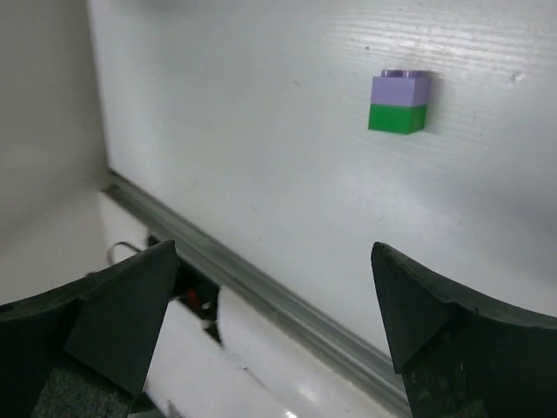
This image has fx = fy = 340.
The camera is 270 millimeters above the tabletop.
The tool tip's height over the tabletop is 175 millimeters.
